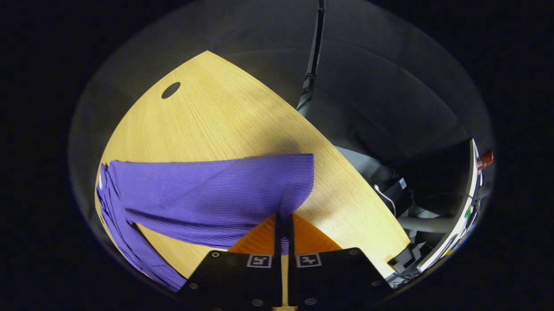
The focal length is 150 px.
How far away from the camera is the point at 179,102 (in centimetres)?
20.0

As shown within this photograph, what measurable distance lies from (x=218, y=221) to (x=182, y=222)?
0.057 meters

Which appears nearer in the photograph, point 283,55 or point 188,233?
point 188,233

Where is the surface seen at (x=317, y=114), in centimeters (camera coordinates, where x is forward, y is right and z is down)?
(80.2, 23.9, -27.9)

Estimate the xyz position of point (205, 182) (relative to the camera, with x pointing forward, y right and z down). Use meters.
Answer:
(0.148, -0.082, 0.035)

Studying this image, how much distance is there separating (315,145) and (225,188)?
110mm

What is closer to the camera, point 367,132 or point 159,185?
point 159,185

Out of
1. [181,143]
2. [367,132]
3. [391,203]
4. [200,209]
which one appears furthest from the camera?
[367,132]

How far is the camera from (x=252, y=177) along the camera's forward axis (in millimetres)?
143

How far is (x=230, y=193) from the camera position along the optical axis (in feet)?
0.464

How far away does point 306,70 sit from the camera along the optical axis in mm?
522

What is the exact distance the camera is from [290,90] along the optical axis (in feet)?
2.151

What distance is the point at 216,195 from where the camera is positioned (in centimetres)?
14.2

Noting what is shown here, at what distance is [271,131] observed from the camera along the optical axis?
16.1cm

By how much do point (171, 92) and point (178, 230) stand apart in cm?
29.6

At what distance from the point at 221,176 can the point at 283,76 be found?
1.875 feet

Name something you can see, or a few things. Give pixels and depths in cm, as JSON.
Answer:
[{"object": "purple garment", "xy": [194, 195], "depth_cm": 14.4}, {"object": "table", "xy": [224, 123], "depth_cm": 17.3}, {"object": "thin dark pole", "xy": [312, 60], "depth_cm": 46.7}]

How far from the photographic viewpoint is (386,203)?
411 millimetres
